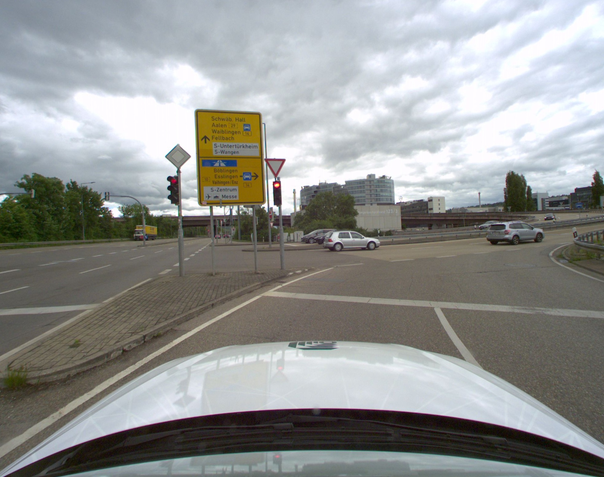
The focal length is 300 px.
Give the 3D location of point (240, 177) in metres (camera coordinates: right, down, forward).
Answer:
(-2.13, -2.09, 10.27)

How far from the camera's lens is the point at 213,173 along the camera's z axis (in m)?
10.1

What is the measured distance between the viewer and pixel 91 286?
9.17 meters

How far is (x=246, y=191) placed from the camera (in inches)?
406

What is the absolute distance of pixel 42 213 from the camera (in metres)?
45.0

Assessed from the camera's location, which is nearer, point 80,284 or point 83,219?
point 80,284

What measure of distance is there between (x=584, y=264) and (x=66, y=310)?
50.5 feet

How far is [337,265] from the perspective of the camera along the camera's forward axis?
12.8m

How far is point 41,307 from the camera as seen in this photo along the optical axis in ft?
21.3

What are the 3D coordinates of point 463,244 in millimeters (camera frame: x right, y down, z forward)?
(12624, 481, 22766)

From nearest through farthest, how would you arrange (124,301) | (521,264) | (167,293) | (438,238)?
(124,301)
(167,293)
(521,264)
(438,238)

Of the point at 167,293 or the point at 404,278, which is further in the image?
the point at 404,278

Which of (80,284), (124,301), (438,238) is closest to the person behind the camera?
(124,301)

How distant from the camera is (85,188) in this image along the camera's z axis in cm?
5493

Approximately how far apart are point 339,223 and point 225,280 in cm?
4614

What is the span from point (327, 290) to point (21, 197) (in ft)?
167

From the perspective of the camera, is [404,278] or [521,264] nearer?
[404,278]

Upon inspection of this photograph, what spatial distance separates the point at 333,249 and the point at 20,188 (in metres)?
46.3

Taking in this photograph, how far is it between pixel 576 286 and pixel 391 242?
20.4 meters

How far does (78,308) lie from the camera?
622 cm

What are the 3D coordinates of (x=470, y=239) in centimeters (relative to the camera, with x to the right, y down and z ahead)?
(1653, 3, 2855)

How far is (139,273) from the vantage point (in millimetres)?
11754

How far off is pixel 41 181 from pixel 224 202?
47239 millimetres
